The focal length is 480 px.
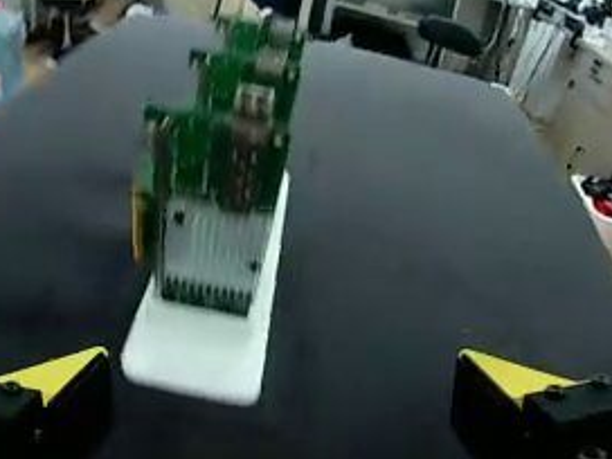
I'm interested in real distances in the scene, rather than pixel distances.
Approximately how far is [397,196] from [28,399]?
40.5cm

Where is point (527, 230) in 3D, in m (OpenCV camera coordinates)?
(0.227, 0.005, 0.448)

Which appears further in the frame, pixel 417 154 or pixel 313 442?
pixel 417 154

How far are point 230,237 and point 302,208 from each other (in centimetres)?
18.8

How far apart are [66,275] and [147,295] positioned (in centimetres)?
6.1

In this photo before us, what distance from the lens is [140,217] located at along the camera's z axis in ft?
0.729

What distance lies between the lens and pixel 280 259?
1.142 feet

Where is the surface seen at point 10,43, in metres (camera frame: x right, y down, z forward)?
(-1.244, -0.758, 1.596)

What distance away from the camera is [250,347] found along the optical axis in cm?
28.0

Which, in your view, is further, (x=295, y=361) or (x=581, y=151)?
(x=581, y=151)

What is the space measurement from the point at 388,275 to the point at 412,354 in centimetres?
7.3

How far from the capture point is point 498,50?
2530 millimetres

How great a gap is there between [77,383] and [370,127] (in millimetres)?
499

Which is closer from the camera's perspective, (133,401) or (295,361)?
(133,401)

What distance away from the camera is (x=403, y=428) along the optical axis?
26.0 centimetres

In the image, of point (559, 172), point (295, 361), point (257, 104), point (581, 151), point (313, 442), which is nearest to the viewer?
point (257, 104)

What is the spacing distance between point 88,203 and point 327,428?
0.246 m

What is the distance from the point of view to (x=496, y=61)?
2580 millimetres

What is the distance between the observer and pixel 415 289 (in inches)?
13.94

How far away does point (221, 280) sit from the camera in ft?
0.778

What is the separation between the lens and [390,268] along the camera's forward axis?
366mm

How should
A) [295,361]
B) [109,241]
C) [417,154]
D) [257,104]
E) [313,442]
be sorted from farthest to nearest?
[417,154], [109,241], [295,361], [313,442], [257,104]

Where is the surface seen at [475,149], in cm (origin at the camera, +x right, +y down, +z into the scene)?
(21.3, -9.6, 56.0)
